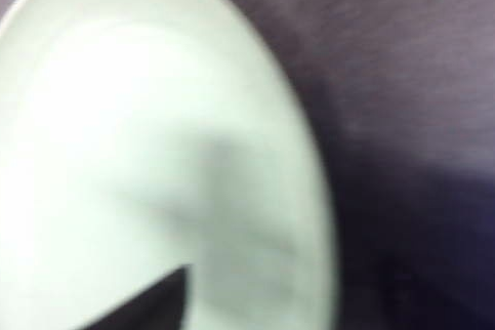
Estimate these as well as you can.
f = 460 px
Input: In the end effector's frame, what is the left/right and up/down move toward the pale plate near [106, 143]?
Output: It's 7.3 cm left and 2.1 cm up.
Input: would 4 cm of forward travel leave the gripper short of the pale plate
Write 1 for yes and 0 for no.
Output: 1
